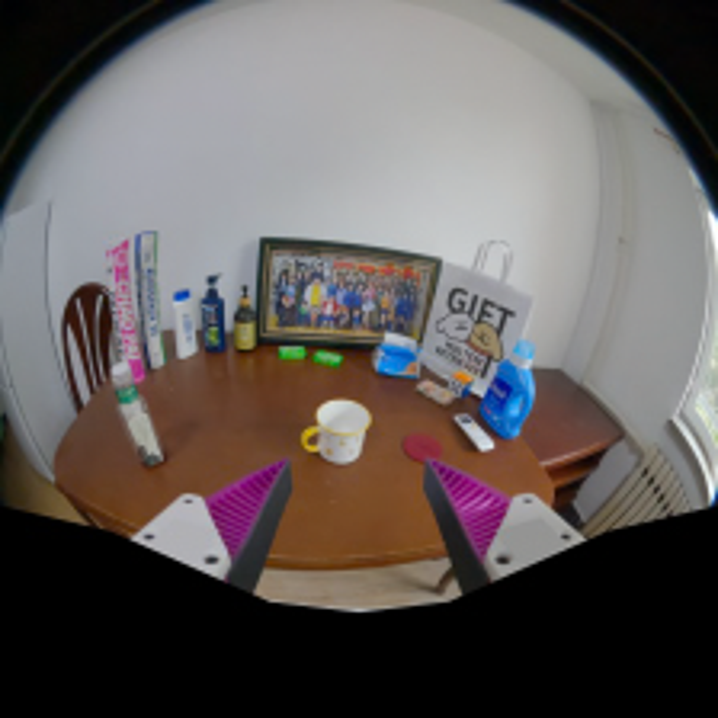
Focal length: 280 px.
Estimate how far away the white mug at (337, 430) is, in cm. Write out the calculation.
Actual span ≈ 12.3 cm
Edge pixels: (324, 458), (353, 400)
Apparent span = √((353 - 324)² + (458 - 400)²) = 65 px
Distance = focal length × actual span / apparent span = 280 × 12.3 / 65 = 53.0 cm
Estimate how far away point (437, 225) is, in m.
0.884
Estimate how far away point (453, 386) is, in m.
0.777
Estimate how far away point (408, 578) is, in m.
1.019
